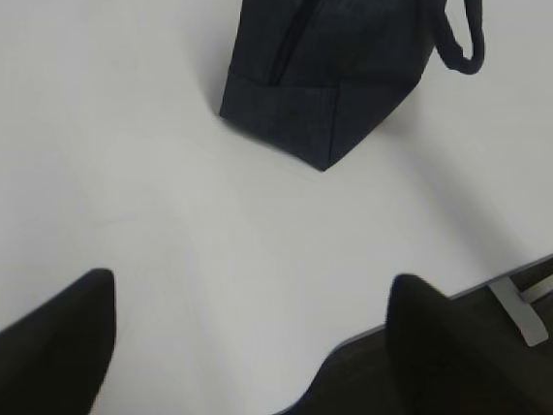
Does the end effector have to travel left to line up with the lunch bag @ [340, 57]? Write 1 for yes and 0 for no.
0
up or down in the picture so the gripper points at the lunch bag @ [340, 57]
Up in the wrist-cam view.
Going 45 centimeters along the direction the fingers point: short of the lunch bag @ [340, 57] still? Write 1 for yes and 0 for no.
0
